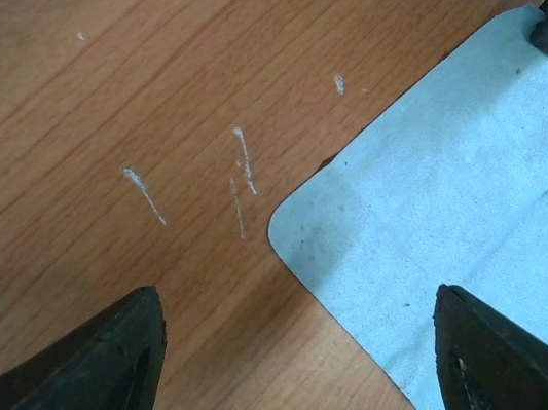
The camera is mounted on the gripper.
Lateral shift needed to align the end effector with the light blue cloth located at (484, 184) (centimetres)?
right by 6.4 centimetres
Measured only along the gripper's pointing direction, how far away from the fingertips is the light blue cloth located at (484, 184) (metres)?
around 0.052 metres
